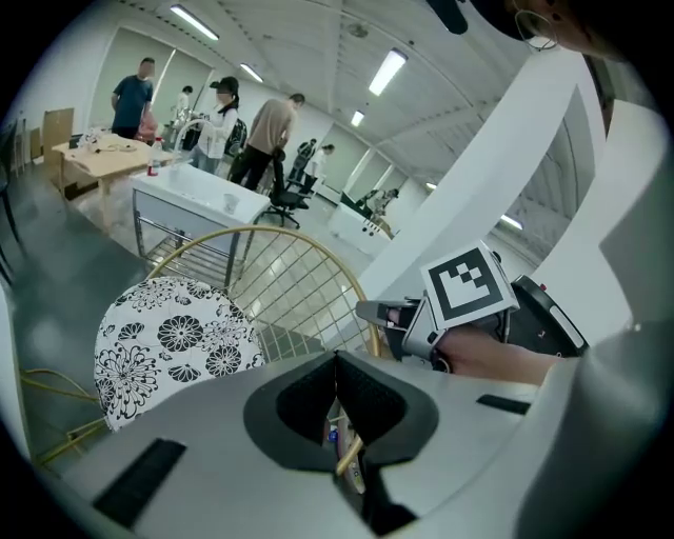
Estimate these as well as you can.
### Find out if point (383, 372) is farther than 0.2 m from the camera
nope

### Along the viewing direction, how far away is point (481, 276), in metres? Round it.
0.11

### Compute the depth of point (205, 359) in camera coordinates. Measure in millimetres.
269

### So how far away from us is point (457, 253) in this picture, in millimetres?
128

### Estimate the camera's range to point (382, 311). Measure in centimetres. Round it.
19

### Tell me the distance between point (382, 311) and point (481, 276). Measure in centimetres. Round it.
12

